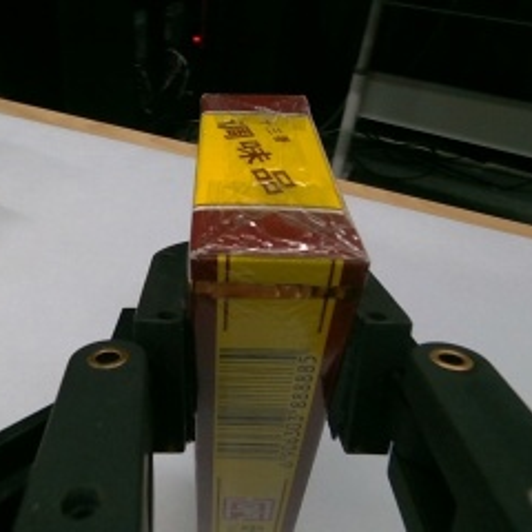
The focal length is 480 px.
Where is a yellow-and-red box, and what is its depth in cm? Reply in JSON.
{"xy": [278, 273], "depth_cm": 7.0}
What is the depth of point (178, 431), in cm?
8.0
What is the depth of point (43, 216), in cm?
33.6
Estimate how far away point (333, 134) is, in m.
1.84
